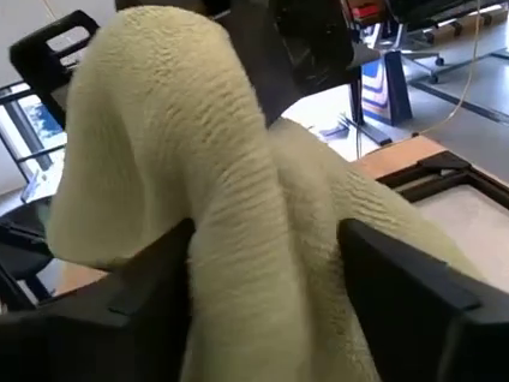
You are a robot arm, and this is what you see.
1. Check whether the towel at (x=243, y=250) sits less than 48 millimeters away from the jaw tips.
yes
